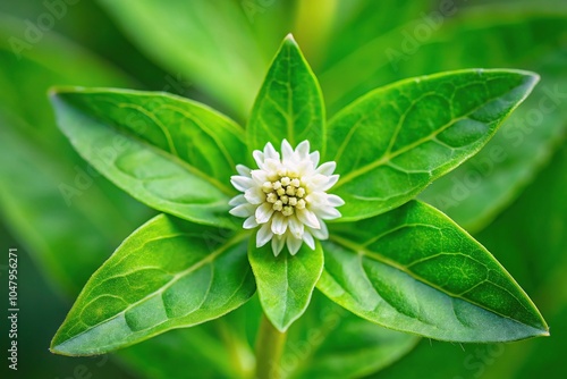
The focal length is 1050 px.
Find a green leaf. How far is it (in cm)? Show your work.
Pixel: (426, 278)
Opposite edges: (324, 244), (544, 321)
Size in pixels = sqrt((544 - 324)**2 + (321 - 244)**2) = 233 px
Actual size ~ 3.1 cm
Distance = focal length * actual size / size in pixels = 1050 * 3.1 / 233 = 14.0 cm
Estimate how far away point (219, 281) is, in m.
0.143
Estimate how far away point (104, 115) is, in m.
0.150
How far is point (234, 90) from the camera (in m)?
0.203
